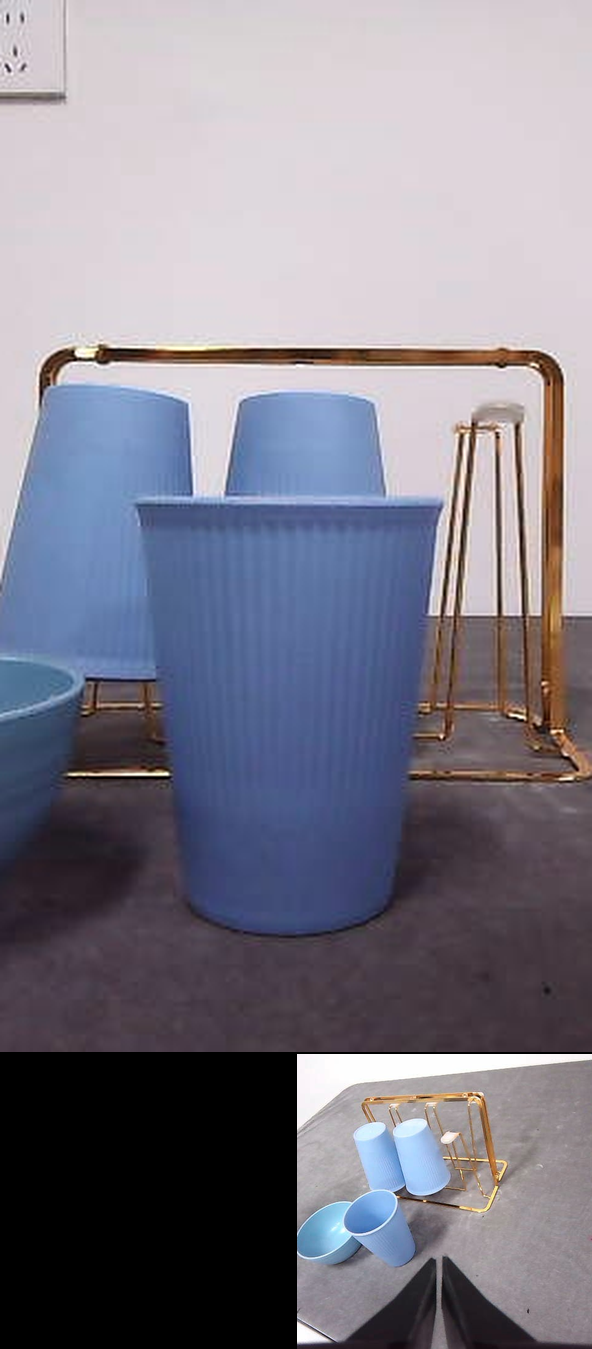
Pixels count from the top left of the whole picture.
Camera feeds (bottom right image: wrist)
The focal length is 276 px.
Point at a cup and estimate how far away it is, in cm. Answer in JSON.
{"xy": [381, 1228], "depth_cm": 35.6}
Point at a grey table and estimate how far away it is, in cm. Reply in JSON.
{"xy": [555, 1220], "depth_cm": 40.8}
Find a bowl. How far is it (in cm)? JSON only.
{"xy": [325, 1233], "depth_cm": 51.3}
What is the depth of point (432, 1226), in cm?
47.6
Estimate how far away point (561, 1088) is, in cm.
63.2
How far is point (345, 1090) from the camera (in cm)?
108.7
